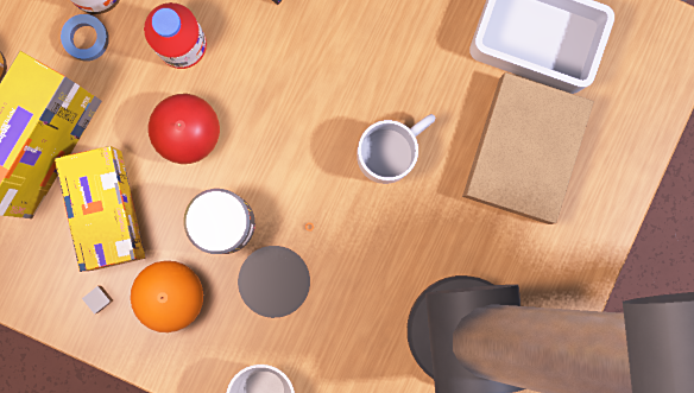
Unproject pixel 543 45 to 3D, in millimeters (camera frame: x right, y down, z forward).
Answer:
(241, -185, 1483)

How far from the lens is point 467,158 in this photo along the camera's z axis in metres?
1.48

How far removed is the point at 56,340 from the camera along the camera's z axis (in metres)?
1.46

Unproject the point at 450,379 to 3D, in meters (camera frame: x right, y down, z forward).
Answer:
(0.109, 0.192, 1.276)

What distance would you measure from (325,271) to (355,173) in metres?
0.12

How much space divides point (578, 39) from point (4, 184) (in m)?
0.70

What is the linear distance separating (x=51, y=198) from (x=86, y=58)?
17.3 cm

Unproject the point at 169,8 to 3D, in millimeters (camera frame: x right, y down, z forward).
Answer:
(-195, -206, 1337)

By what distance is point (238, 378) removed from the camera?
1.40 meters

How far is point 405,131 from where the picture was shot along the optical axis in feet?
4.65

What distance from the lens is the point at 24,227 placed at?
1.47m

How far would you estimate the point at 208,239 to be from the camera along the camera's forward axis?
135.9cm

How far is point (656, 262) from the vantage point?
2.10m

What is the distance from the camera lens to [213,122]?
1417mm

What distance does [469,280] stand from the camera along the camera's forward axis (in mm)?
1437
